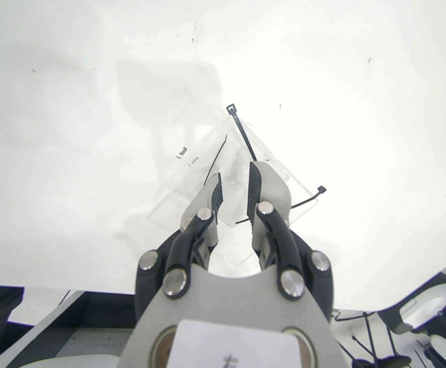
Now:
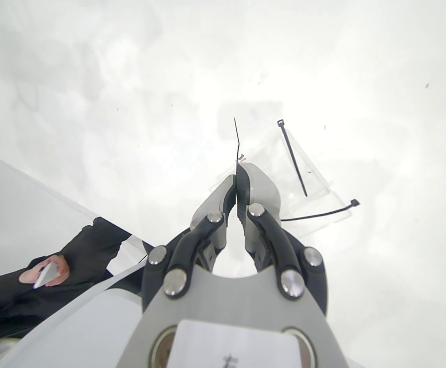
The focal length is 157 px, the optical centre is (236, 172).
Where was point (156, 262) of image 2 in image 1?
on the gripper
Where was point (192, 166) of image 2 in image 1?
[109, 174]
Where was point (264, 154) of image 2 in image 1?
[214, 146]
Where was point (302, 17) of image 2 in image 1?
out of view
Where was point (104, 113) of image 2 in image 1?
out of view
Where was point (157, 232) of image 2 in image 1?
[73, 275]
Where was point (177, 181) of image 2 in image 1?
[86, 199]
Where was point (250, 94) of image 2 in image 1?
[182, 60]
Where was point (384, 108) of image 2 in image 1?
[335, 85]
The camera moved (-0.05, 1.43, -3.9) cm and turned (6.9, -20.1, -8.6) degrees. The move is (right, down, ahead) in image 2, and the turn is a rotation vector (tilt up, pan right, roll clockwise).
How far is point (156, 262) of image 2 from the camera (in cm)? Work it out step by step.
In image 1: it moves with the camera, so can't triangulate
Estimated depth ≈ 6.9 cm
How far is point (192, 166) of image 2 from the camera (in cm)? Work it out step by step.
In image 1: (109, 174)
Lens distortion: small
Corrected for the turn = (109, 174) rotated by (-6.9, 20.1, 8.6) degrees = (182, 179)
Shift in y = 179 - 166 = 13 px
Pixels from centre = 179 - 172 = 7 px
Depth = (focal length · move down - pixels from centre · move ahead) / shift = (157 · 1.43 - 7 · (-3.9)) / 13 = (224.51 - (-27.3)) / 13 = 251.81 / 13 = 19.4 cm
